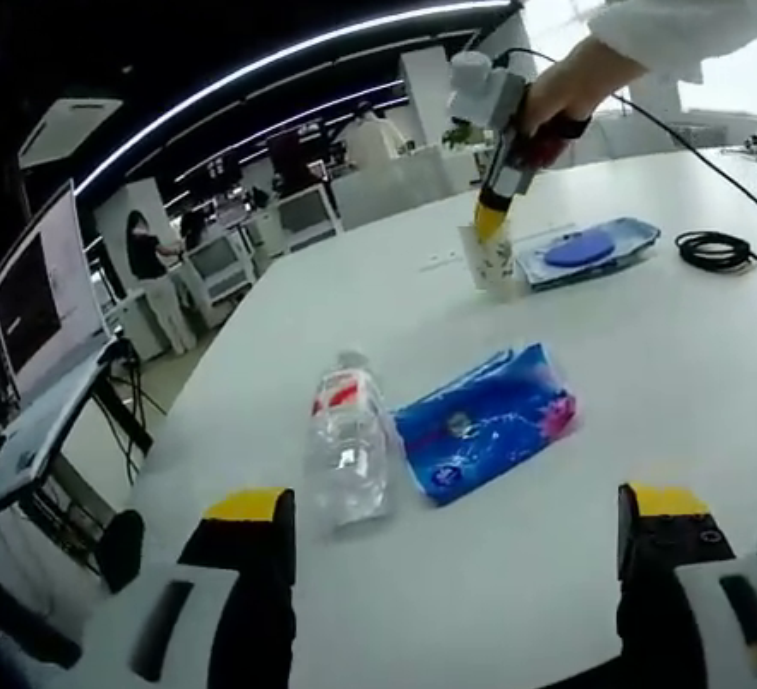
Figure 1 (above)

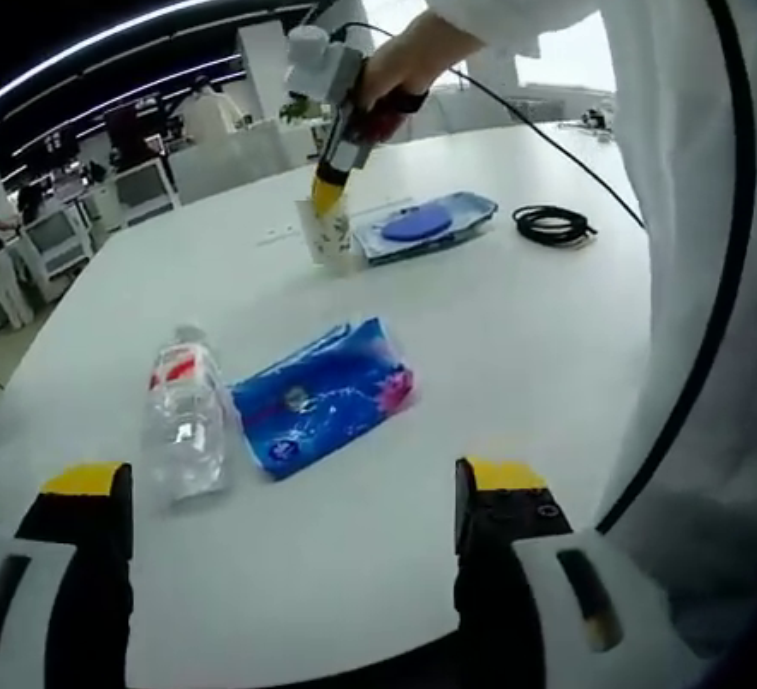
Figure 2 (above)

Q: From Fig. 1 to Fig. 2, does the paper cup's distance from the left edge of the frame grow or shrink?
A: shrink
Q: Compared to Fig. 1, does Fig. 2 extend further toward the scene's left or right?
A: right
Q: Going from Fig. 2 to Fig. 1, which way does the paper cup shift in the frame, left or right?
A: right
